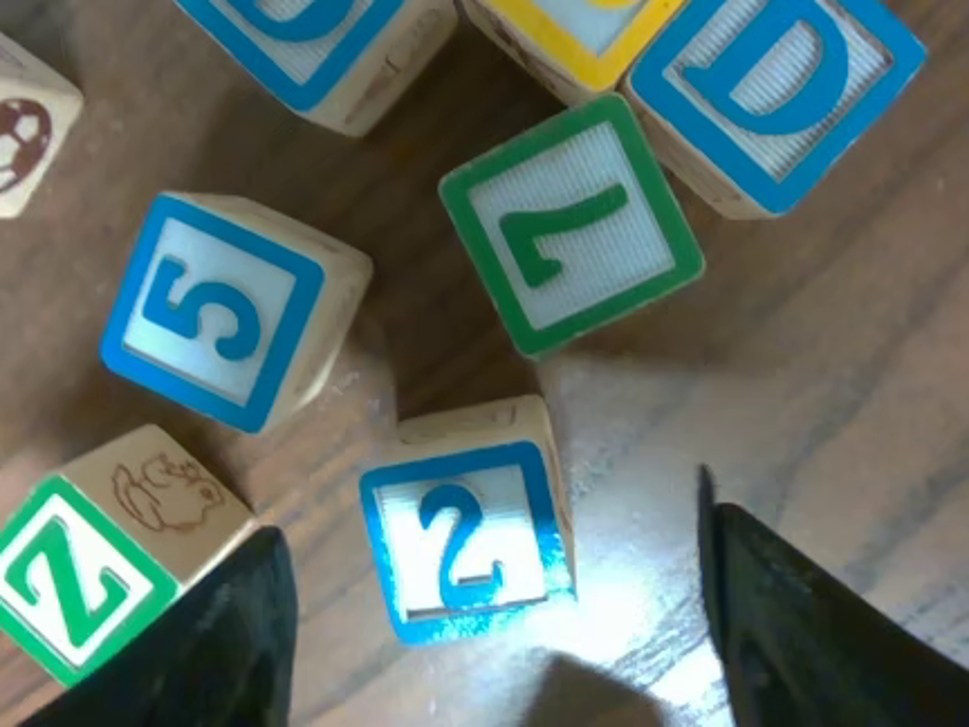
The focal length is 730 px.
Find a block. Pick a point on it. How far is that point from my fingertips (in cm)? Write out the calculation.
Where the fingertips would meet: pixel (480, 586), depth ~ 9.5 cm
Block: pixel (781, 63), depth ~ 10.2 cm
Forward = object depth - fingertip depth = 10.2 - 9.5 = 0.7 cm
Right of the fingertips ~ 4.2 cm
Down from the fingertips ~ -7.1 cm
Distance = sqrt(forward**2 + right**2 + down**2) = sqrt(0.7**2 + 4.2**2 + (-7.1)**2) = 8.3 cm
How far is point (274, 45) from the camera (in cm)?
10.9
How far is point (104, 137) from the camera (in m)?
0.14
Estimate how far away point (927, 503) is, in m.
0.14
